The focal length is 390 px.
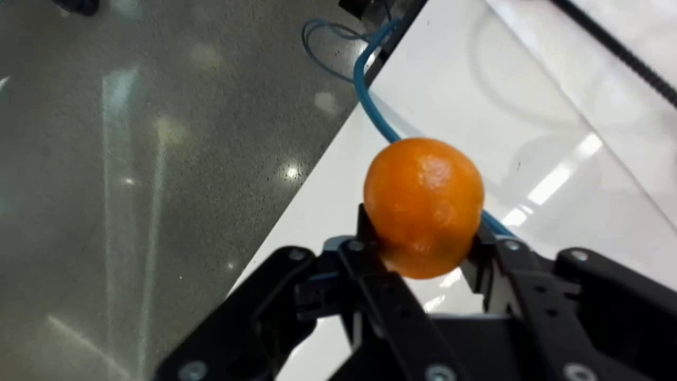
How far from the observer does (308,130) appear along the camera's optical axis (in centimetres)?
115.6

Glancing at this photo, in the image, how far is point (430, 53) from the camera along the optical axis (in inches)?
11.05

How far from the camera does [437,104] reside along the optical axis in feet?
0.947

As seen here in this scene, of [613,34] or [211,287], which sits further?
[211,287]

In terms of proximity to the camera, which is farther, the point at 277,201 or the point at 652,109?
the point at 277,201

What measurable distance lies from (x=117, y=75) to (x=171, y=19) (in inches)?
11.25

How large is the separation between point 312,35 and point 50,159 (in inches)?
44.11

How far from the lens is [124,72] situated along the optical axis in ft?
4.177

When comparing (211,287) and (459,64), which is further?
(211,287)

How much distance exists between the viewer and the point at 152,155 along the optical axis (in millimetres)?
1335

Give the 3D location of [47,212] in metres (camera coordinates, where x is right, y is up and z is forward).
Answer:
(-1.160, -0.083, 1.525)

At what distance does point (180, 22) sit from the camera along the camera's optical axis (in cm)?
116.8

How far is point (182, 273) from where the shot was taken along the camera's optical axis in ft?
4.754

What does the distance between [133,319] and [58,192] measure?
0.571 m

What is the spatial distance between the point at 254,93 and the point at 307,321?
3.710 feet

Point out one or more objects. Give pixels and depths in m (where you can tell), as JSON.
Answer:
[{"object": "fruit", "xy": [424, 196], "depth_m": 0.142}, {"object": "blue cable", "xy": [371, 108]}]

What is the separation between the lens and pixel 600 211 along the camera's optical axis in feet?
0.912

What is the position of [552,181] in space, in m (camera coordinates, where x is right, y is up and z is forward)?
(0.152, 0.007, 0.281)
